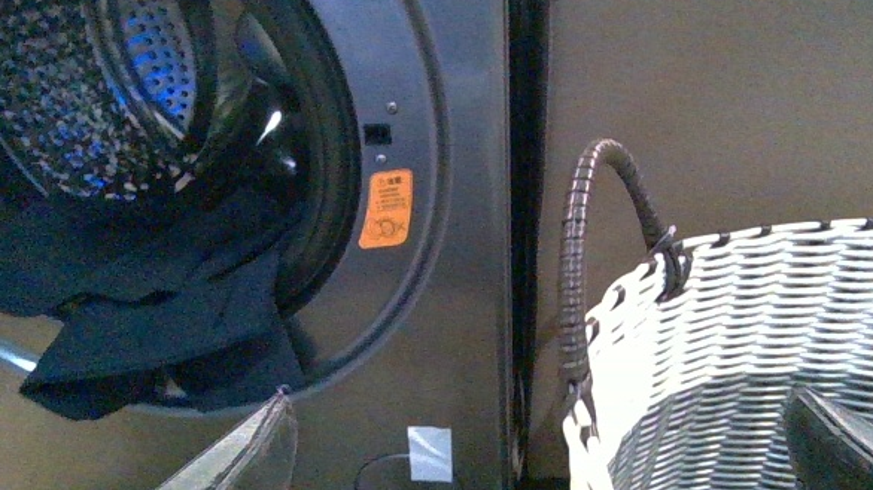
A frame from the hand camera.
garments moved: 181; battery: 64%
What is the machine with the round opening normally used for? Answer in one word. Washing
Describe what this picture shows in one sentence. An open front-loading washing machine has dark clothing hanging out of its door, with a woven basket standing to the right and gripper fingers at the bottom edge.
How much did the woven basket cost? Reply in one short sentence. I can't tell the basket's price from the photo.
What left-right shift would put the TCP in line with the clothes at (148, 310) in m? 0.262 m to the left.
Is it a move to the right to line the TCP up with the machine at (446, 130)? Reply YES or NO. NO.
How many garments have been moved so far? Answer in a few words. 181 garments
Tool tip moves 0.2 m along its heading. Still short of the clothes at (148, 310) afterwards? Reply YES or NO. YES.
